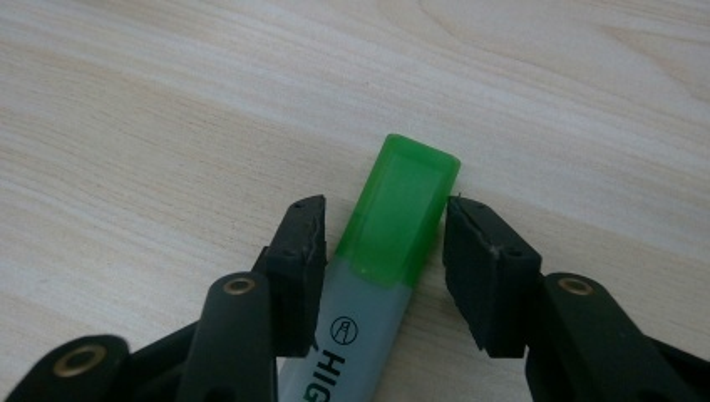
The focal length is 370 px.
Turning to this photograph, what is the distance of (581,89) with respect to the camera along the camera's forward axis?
0.122 m

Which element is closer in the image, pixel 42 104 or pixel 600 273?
pixel 600 273

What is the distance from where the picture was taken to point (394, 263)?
0.100 meters

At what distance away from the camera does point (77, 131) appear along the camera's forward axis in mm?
129

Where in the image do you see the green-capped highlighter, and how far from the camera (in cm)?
[394,226], 10.2 cm

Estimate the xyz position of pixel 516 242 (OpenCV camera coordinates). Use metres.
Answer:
(0.032, 0.008, 0.071)

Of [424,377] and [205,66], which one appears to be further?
[205,66]

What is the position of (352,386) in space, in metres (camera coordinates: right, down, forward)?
(-0.001, 0.049, 0.095)

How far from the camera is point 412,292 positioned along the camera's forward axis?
103mm

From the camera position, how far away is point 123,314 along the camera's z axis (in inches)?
4.52

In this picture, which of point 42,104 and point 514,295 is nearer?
point 514,295

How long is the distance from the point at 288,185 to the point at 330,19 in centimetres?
6.4

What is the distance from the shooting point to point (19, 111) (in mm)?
131

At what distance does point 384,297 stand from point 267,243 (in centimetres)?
4.2

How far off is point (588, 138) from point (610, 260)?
0.040m

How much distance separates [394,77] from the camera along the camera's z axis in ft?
0.416

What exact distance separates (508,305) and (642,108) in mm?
98

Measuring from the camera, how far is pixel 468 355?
10.7 centimetres
